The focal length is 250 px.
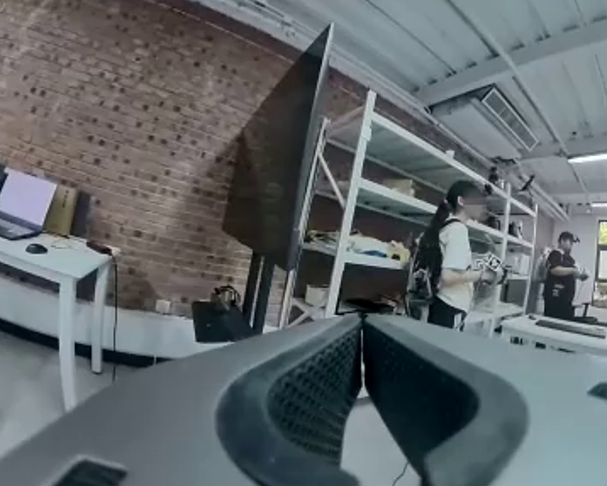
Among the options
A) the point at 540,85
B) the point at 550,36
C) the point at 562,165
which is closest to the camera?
the point at 550,36

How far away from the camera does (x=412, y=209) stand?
1.728 m

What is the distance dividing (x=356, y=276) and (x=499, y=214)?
6.783 ft

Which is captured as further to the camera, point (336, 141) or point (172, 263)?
point (336, 141)

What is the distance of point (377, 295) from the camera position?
87.39 inches

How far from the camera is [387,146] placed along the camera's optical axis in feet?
5.703

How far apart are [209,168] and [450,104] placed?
7.660 feet

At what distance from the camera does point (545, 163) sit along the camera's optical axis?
8.866ft

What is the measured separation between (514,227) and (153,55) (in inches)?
150.34

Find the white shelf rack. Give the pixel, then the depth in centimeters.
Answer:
[382, 193], 141.8 centimeters

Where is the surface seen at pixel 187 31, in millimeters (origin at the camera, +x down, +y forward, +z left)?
(-1439, 1414, 913)

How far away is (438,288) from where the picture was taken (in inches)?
46.90

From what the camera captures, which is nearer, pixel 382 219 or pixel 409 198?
pixel 409 198

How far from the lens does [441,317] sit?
3.928 ft

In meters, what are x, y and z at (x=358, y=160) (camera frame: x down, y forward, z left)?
(-0.456, 1.329, -0.296)

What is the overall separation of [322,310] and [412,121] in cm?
208.6

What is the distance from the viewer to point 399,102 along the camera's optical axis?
7.021ft

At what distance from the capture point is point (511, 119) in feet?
6.042

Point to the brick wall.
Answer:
[68, 119]
